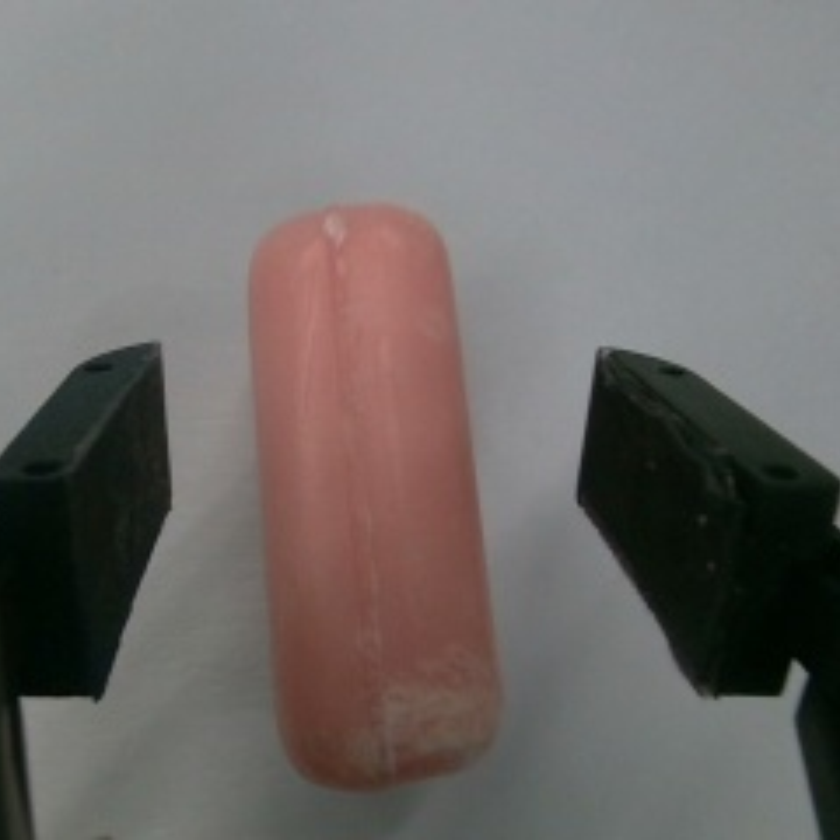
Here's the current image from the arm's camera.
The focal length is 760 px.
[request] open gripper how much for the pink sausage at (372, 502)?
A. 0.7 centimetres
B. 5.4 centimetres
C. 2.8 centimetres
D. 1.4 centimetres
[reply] C. 2.8 centimetres
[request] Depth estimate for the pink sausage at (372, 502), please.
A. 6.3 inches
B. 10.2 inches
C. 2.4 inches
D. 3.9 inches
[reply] D. 3.9 inches
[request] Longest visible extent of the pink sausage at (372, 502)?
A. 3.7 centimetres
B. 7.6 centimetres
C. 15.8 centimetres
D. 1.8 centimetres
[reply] B. 7.6 centimetres
